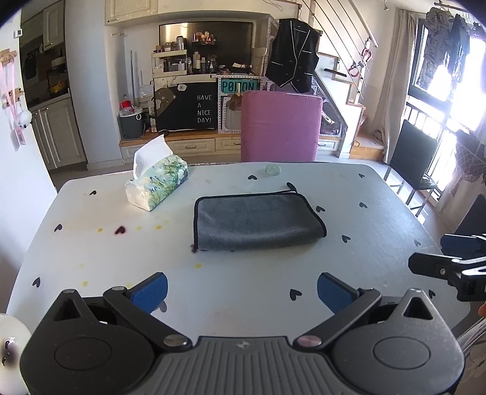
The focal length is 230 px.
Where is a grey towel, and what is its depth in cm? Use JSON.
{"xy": [257, 222], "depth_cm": 52.9}
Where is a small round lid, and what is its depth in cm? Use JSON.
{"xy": [272, 169], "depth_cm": 70.7}
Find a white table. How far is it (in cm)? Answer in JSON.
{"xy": [91, 249], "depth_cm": 44.5}
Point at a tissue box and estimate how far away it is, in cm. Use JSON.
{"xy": [156, 182], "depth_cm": 53.7}
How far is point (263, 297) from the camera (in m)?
0.40
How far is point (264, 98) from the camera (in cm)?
169.4
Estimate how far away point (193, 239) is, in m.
0.49
